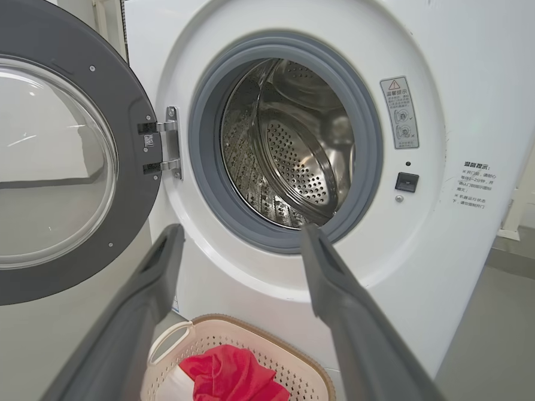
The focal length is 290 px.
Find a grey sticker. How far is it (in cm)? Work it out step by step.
Location: (396, 91)
Edge pixels: (393, 78), (409, 148)
Apparent span = sqrt((409 - 393)^2 + (148 - 78)^2) = 72 px
Physical span: about 8.1 cm
Depth = focal length * physical span / apparent span = 290 * 8.1 / 72 = 32.6 cm
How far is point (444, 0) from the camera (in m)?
0.267
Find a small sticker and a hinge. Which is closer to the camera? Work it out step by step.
Small sticker: pixel (470, 193), depth: about 30.4 cm
Hinge: pixel (167, 127), depth: about 55.4 cm
Depths: 30.4 < 55.4
Closer to the camera: small sticker
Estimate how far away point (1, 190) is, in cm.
42.0
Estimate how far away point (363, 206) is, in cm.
39.5
